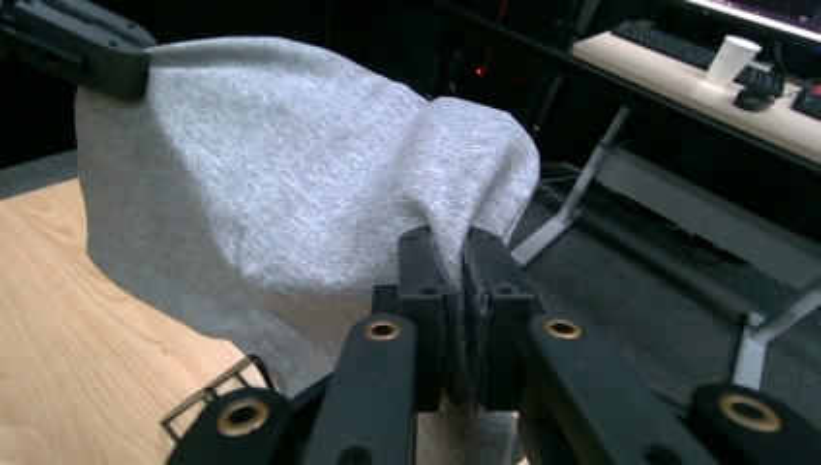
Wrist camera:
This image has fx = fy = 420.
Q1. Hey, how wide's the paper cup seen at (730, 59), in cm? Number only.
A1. 6.6

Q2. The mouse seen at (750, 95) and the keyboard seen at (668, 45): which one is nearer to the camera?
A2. mouse

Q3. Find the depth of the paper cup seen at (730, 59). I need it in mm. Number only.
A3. 942

